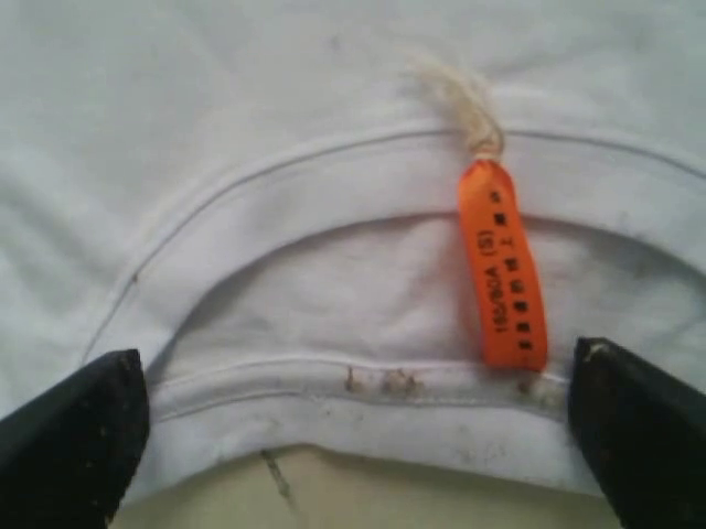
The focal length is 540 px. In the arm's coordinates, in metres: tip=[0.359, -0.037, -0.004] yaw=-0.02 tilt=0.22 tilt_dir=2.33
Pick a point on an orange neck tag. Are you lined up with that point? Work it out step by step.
Orange neck tag: at (502, 265)
Spot straight below the gripper: (366, 360)
Offset right in the picture ≈ 0.029 m
Offset up in the picture ≈ 0.028 m
Picture right, in the arm's axes = (cos(yaw), sin(yaw)) = (cos(-0.02), sin(-0.02)) = (1.000, -0.020)
Picture up, in the arm's axes = (-sin(yaw), cos(yaw)) = (0.020, 1.000)
Move = offset right × picture right + offset up × picture up = 0.029 × (1.000, -0.020) + 0.028 × (0.020, 1.000) = (0.030, 0.027) m
New position = tip + move = (0.359, -0.037) + (0.030, 0.027) = (0.389, -0.010) m
Distance to move = √(0.030² + 0.027²) = 0.040 m
Lined up (within 0.02 m)? 0.040 ≥ 0.02, so no
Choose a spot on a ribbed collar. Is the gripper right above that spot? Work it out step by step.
Ribbed collar: at (331, 386)
Spot straight below the gripper: (366, 360)
Offset right in the picture ≈ -0.009 m
Offset up in the picture ≈ -0.007 m
Picture right, in the arm's axes = (cos(yaw), sin(yaw)) = (cos(-0.02), sin(-0.02)) = (1.000, -0.020)
Picture up, in the arm's axes = (-sin(yaw), cos(yaw)) = (0.020, 1.000)
Move = offset right × picture right + offset up × picture up = -0.009 × (1.000, -0.020) + (-0.007) × (0.020, 1.000) = (-0.009, -0.007) m
New position = tip + move = (0.359, -0.037) + (-0.009, -0.007) = (0.350, -0.044) m
Distance to move = √((-0.009)² + (-0.007)²) = 0.011 m
Lined up (within 0.02 m)? 0.011 < 0.02, so yes
